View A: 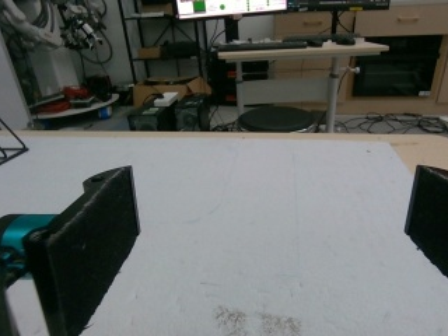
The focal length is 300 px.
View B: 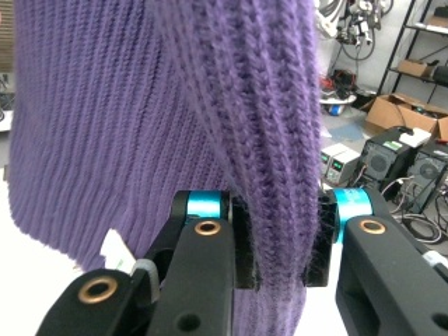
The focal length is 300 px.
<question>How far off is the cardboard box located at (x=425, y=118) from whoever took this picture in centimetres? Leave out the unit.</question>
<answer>213.3</answer>
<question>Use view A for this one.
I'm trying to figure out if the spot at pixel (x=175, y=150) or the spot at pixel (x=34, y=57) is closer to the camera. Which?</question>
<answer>spot at pixel (x=175, y=150)</answer>
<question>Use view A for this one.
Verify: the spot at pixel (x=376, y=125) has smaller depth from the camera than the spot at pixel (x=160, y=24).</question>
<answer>yes</answer>
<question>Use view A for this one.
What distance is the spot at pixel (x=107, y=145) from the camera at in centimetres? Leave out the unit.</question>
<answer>44.9</answer>
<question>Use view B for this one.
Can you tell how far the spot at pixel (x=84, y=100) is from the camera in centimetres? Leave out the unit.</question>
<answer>12.3</answer>
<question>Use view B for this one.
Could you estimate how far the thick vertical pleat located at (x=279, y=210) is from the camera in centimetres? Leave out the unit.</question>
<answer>8.2</answer>
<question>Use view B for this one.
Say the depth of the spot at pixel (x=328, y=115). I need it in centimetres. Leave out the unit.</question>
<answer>279.2</answer>
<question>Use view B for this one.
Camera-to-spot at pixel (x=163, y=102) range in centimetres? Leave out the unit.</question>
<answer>10.7</answer>
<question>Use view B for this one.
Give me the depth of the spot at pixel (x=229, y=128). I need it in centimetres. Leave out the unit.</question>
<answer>7.9</answer>
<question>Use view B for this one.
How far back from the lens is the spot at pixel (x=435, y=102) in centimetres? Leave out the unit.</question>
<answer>267.1</answer>
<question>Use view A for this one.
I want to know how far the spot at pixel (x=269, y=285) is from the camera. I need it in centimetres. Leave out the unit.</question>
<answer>20.1</answer>
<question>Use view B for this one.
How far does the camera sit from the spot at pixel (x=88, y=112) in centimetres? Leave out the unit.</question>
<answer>12.4</answer>
